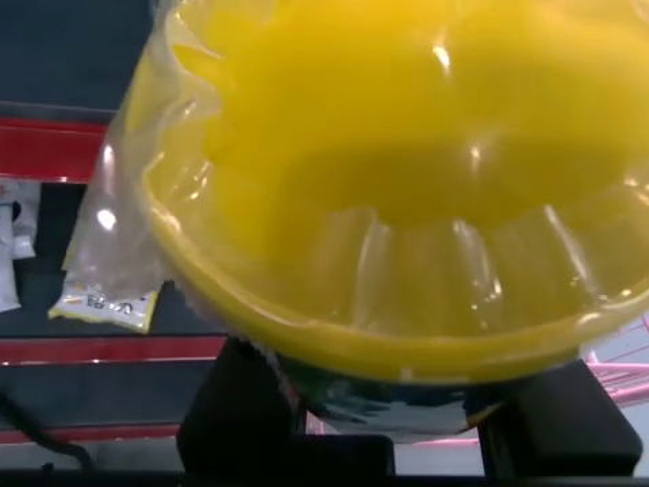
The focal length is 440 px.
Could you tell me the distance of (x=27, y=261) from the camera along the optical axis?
0.650 meters

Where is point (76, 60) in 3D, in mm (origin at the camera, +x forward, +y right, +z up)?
(306, -165, 122)

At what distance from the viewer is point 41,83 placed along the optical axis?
29.1 cm

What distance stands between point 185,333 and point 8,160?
1.286ft

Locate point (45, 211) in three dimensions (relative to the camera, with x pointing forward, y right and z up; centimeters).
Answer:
(69.2, -41.9, 4.8)

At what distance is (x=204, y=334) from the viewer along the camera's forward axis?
640 mm

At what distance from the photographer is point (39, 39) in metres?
0.312

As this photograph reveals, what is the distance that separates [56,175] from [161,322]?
37.5 cm

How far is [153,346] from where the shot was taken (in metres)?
0.639

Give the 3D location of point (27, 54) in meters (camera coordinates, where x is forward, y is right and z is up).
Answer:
(0.303, -0.195, 0.124)

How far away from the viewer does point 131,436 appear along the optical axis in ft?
3.232

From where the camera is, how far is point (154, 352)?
648 mm

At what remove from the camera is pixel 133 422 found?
97.2 centimetres

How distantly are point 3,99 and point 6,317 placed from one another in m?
0.440

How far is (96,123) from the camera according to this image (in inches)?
11.11
